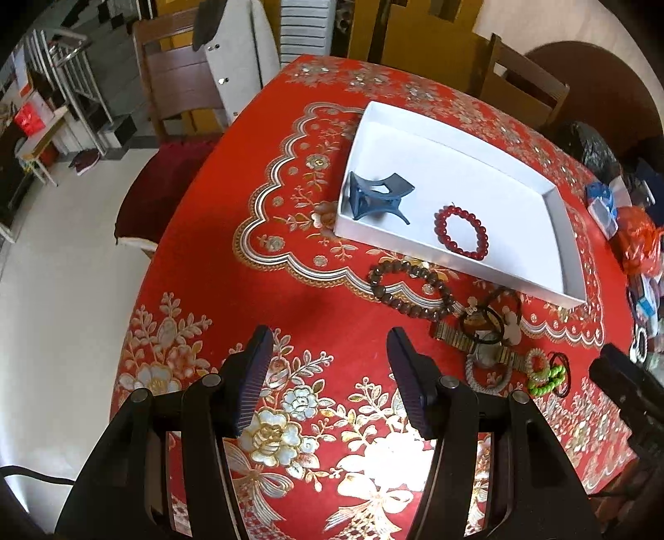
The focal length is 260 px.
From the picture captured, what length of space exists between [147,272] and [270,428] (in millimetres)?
182

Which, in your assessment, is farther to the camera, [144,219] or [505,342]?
[144,219]

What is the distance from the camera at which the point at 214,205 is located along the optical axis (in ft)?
0.776

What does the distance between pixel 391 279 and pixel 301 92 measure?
0.329m

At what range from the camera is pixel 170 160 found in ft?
2.191

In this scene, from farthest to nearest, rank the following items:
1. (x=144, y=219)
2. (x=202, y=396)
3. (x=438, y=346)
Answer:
(x=144, y=219), (x=438, y=346), (x=202, y=396)

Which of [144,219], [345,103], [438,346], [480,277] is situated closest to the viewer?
[438,346]

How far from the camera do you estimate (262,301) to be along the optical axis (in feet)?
0.672

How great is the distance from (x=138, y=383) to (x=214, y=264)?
0.133 meters

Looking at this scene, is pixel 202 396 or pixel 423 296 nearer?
pixel 202 396

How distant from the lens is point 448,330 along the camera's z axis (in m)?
0.205

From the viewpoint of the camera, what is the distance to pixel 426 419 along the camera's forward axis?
0.067m

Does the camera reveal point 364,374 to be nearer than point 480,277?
Yes

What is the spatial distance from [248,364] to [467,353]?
0.639 feet

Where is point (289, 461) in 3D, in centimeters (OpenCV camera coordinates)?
(-3.1, 14.7, 15.7)

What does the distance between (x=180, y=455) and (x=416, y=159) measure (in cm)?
40.0

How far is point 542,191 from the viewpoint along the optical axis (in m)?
0.304

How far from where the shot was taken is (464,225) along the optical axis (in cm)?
25.2

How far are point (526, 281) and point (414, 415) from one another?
22.2 cm

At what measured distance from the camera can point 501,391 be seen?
0.189 metres

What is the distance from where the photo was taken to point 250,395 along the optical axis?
0.080m

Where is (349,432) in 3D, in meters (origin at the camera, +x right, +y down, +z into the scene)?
(0.016, 0.125, 0.171)

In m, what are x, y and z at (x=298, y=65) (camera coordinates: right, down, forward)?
(-0.060, -0.407, 0.383)
